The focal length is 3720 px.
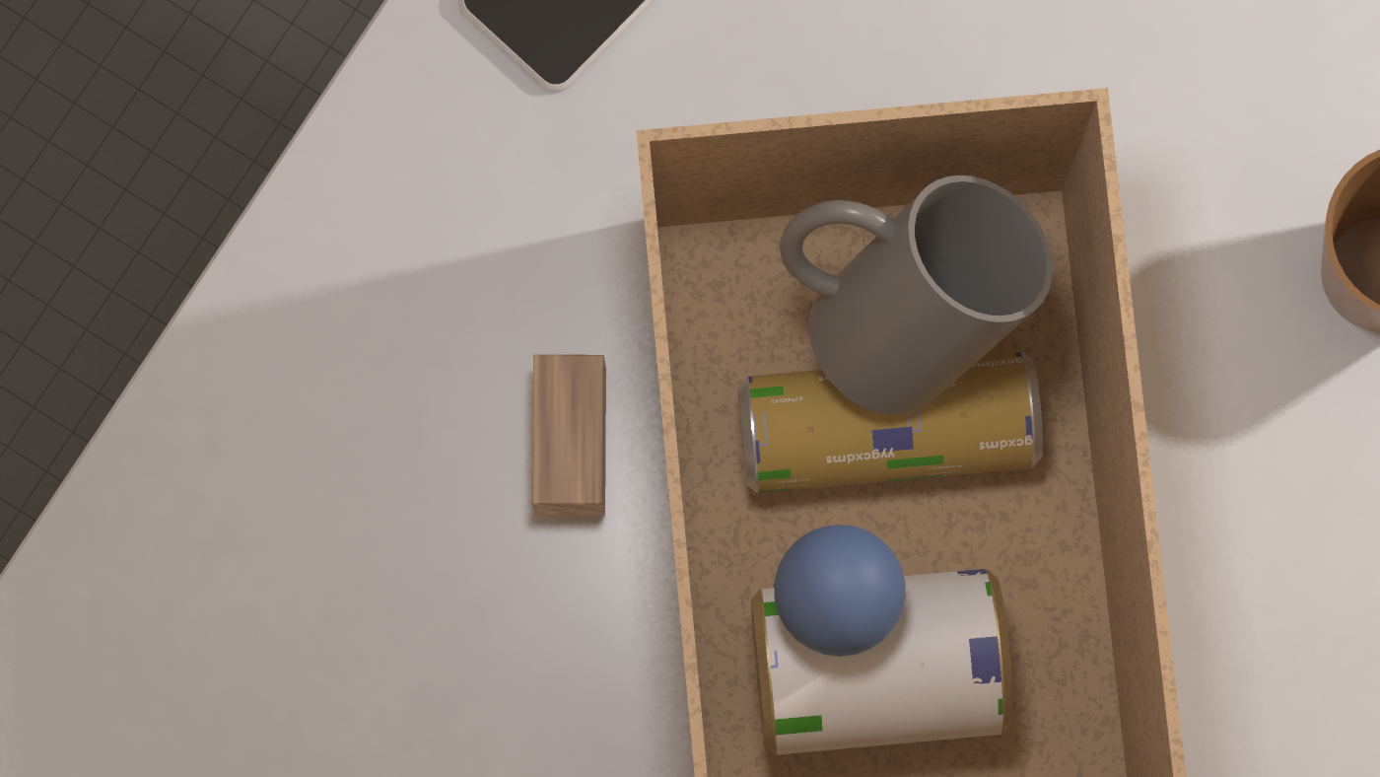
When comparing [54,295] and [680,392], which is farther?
[54,295]

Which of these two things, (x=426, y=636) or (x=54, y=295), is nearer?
(x=426, y=636)

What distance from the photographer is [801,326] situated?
5.661 ft

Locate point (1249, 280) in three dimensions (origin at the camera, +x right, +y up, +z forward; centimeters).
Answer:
(26.0, 5.0, 173.0)

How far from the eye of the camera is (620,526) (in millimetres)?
1713

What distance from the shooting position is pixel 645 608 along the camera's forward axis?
1.706 metres

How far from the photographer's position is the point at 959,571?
165.9 centimetres

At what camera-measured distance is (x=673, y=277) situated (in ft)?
5.676

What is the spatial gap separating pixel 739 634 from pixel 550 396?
0.139m

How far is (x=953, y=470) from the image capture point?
66.13 inches

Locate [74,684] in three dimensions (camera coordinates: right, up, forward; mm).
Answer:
(-282, -135, 1702)

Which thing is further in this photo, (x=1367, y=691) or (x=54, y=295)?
(x=54, y=295)

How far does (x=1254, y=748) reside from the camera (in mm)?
1692

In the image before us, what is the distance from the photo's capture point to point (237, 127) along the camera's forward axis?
2.448 m

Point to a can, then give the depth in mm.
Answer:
(893, 679), 1624 mm

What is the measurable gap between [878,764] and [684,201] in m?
0.270

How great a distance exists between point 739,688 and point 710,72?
11.44 inches

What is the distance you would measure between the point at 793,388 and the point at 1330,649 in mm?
275
